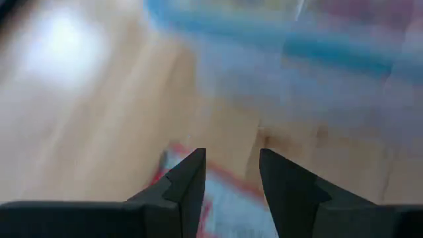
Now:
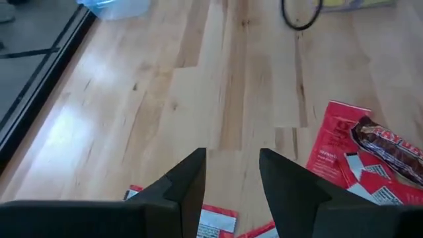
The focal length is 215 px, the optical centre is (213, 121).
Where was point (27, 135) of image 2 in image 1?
[17, 28]
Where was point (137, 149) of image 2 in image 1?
[188, 96]
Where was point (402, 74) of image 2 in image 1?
out of view
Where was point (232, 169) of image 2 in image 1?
[361, 178]
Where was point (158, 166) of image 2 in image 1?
[222, 135]
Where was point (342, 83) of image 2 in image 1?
out of view
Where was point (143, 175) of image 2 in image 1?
[194, 142]
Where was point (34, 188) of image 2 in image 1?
[17, 112]
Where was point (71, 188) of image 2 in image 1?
[73, 130]
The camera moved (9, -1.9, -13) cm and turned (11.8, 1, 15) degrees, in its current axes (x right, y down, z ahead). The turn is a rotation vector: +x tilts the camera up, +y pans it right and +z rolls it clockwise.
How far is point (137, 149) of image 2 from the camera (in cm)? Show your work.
Match in image 1: (188, 96)
Lens distortion: small
Without the rotation = (188, 96) rotated by (-11.8, -1, -15) degrees = (184, 148)
Disparity in x = 184 − 137 = 47 px
Pixels from centre = 184 − 213 = -29 px
Depth = (focal length × move right − pixels from centre × move ahead) ÷ disparity = (215 × 9 − (-29) × (-13)) ÷ 47 = (1935 − 377) ÷ 47 = 1558 ÷ 47 = 33.1 cm
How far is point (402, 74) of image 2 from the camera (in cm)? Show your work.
Match in image 1: out of view, so can't triangulate
Depth ≈ 28.8 cm
